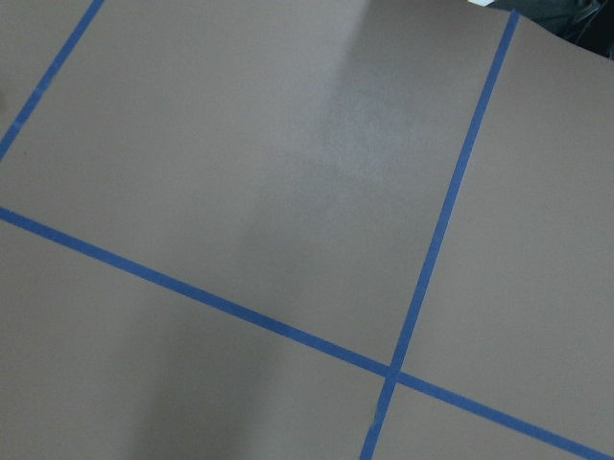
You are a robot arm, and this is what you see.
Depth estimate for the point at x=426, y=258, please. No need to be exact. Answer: ~41cm
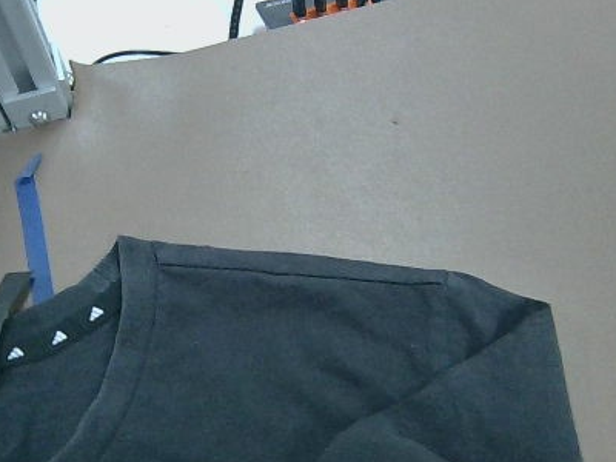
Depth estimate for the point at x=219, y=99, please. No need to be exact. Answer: ~37cm
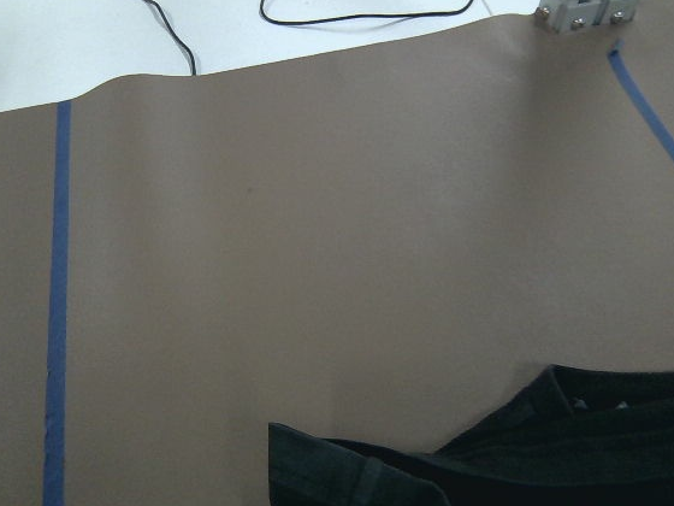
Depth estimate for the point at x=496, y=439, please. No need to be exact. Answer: ~28cm
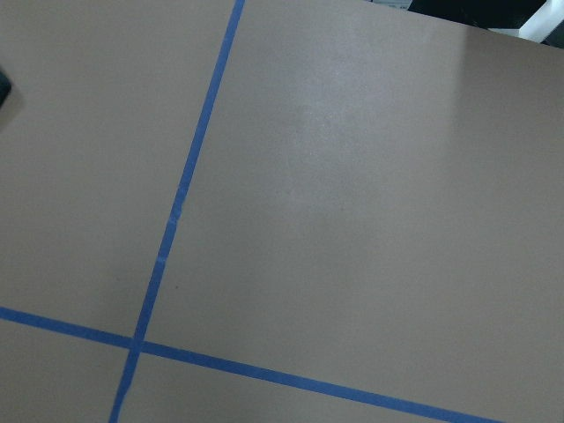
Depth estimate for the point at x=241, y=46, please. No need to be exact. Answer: ~43cm
